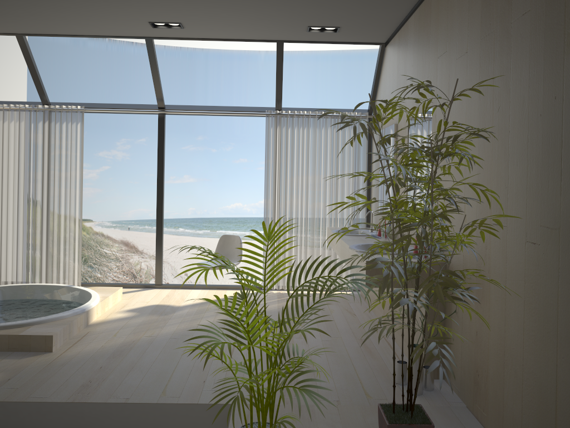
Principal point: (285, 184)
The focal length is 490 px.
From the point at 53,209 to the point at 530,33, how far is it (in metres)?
5.16

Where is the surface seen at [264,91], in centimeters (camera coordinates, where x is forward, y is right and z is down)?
(1606, -66, -302)

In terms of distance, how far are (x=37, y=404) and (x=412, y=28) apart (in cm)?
384

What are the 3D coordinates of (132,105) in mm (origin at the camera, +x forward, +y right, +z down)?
(5800, -1792, -926)

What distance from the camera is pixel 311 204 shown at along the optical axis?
5741mm

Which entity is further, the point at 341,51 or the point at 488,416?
the point at 341,51

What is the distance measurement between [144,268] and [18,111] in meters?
10.6

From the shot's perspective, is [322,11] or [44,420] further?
[322,11]

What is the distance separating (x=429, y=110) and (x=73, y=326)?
3.28m

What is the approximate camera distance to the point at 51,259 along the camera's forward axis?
569 centimetres

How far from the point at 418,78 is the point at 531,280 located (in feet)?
7.19

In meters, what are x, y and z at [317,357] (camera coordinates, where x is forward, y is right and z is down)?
(3.61, 0.24, 1.27)

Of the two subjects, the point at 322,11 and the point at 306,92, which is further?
the point at 306,92

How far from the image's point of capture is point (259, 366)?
3.42 metres

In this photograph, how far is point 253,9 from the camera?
4225 millimetres

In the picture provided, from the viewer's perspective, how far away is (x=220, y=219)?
16.0 m

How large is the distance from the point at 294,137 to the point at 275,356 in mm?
3854

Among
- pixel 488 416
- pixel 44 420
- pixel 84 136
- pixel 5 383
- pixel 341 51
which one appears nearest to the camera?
pixel 488 416

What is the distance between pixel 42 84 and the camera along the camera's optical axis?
558cm

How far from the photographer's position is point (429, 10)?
3717 millimetres

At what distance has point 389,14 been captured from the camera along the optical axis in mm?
4299

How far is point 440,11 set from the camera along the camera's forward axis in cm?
347

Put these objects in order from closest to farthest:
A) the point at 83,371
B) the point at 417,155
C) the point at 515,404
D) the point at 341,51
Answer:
the point at 417,155 < the point at 515,404 < the point at 83,371 < the point at 341,51
